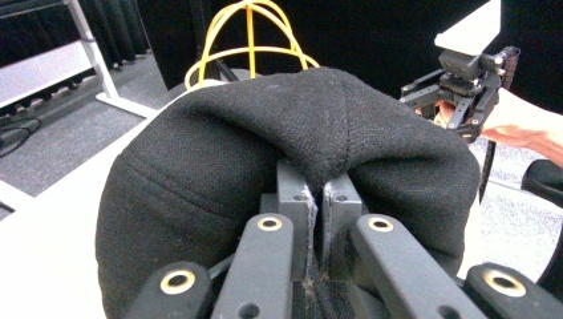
Depth reading at the cloth seen at (266, 153), in m? Roughly is fine. Leave out the unit.

0.1

If you stretched a string from the cloth seen at (266, 153) straight to the surface at (530, 246), how long would it be, in m? Roughly is fine. Leave out the unit.

1.4

Which of the surface at (530, 246) and the surface at (166, 92) is at the front, depth-wise?

surface at (530, 246)

Note to self: check how much farther the surface at (482, 158) is from the camera than the surface at (490, 21). Report lengths in m. Roughly is fine. Leave out the unit.

1.1

From the camera's point of view, is the surface at (105, 27) or the surface at (480, 48) farther away?

surface at (105, 27)

Checking: how far is the surface at (97, 83) from my camera right now, in m? Roughly is fine. Leave out the unit.

2.0

Could you work out the distance between the surface at (166, 92) and the surface at (97, 83), in m? Roughly is fine. Leave out the unit.

0.5

